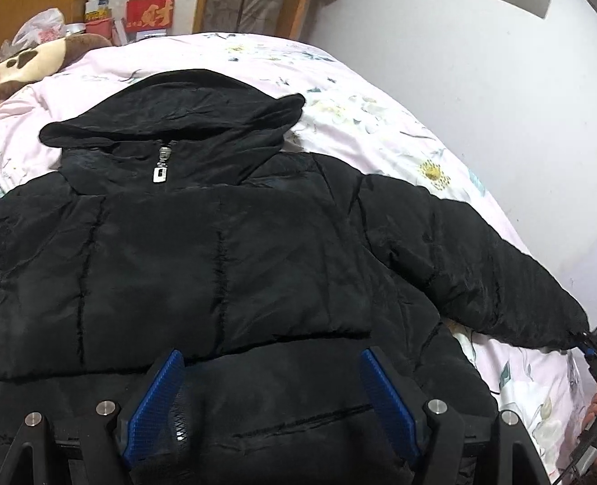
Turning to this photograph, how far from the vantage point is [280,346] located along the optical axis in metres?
0.169

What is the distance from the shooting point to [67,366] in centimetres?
11.5

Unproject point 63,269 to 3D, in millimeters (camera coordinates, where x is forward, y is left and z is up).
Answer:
(137, 157, -13)

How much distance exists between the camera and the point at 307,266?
0.676 feet

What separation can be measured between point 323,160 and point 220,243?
0.180 metres

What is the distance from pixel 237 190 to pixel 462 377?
0.240m

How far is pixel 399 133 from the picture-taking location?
1.375 ft

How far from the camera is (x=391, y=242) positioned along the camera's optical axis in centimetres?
24.9

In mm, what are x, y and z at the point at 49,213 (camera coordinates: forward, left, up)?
(153, 194, 31)

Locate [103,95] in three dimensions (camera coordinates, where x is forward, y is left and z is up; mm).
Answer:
(356, 334, 278)

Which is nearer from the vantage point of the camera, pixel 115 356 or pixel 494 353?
pixel 115 356

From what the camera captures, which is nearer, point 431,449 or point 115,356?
point 431,449

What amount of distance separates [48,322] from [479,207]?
1.602 feet

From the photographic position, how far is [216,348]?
15.7 centimetres

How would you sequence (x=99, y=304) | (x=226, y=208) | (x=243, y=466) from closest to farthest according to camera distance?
(x=243, y=466) → (x=99, y=304) → (x=226, y=208)

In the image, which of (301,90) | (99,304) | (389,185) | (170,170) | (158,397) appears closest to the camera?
(158,397)

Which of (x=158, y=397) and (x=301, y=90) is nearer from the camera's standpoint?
(x=158, y=397)

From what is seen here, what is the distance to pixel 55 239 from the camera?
146 mm

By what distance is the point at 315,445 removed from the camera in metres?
0.129

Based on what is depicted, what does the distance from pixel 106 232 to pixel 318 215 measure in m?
0.170

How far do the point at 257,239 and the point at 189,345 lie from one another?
0.087m

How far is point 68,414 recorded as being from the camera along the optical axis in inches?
3.91

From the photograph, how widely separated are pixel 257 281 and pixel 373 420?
4.75 inches
